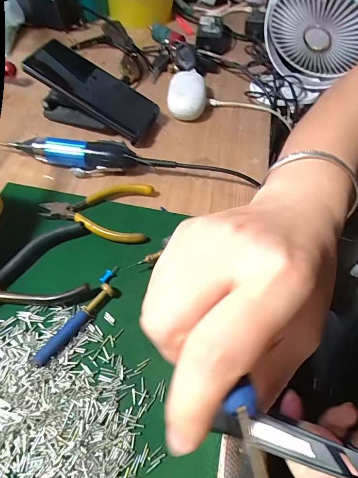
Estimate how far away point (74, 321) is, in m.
0.270
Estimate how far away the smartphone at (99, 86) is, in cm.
41.7
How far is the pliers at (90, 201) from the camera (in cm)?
34.7
